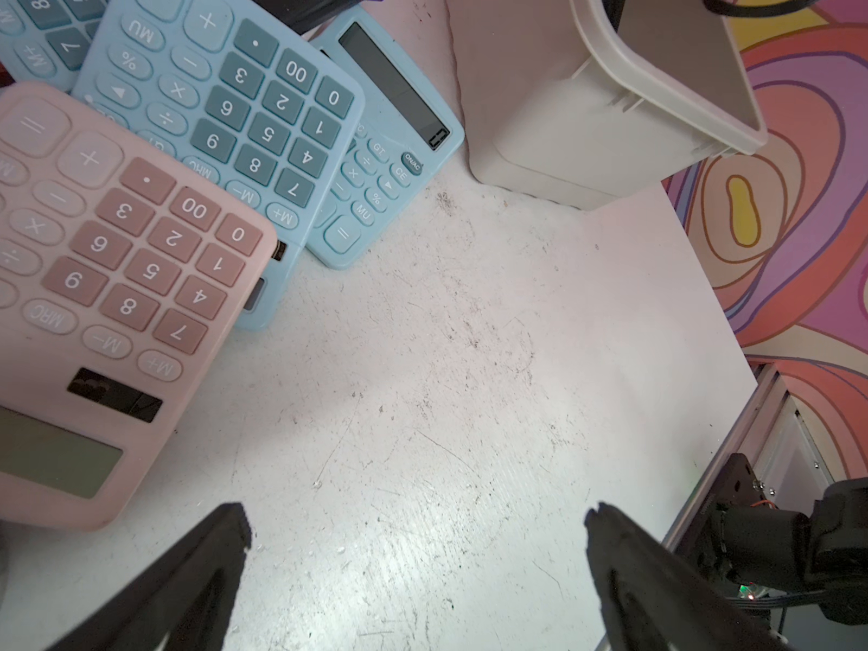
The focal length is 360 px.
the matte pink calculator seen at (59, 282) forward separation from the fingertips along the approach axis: 3 in.
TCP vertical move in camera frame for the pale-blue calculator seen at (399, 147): Up.
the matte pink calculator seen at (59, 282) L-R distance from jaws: Left by 6 in.
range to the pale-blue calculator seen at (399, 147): 10 in.
